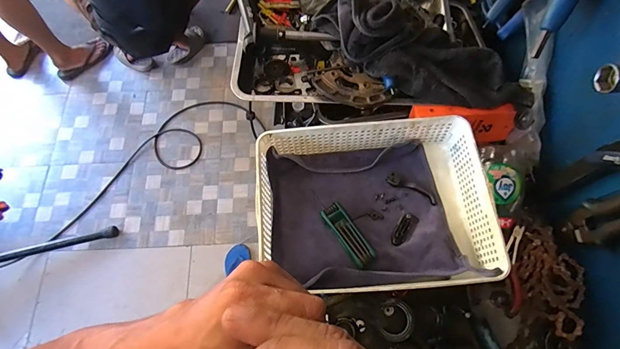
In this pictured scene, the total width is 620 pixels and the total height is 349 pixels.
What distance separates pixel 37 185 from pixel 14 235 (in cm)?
22.9

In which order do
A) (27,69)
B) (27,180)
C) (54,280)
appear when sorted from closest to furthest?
(54,280)
(27,180)
(27,69)

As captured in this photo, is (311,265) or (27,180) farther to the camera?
(27,180)

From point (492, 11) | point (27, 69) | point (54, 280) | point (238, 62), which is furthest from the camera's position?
point (27, 69)

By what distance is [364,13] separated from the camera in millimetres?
505

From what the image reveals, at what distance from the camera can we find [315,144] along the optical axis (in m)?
0.57

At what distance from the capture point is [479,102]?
0.54 meters

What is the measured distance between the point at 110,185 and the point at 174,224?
0.35 m

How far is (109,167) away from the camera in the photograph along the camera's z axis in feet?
5.05

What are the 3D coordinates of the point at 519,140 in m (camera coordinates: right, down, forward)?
(0.360, -0.058, 0.580)

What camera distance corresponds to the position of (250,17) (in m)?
0.60

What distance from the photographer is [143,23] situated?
139.2 cm

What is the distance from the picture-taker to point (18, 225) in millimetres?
1442

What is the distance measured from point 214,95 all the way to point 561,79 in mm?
1458

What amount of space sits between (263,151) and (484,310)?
1.395 feet

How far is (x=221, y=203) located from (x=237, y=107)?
0.49 m

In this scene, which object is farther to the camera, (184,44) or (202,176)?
(184,44)

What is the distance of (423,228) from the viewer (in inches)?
20.75

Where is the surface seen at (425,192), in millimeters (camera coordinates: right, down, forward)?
(187, 30, 548)

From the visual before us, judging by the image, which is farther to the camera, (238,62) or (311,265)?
(238,62)

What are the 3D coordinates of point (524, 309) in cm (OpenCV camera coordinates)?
(32.4, 20.5, 51.0)

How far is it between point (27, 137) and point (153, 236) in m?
0.86

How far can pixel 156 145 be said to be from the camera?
1.58m
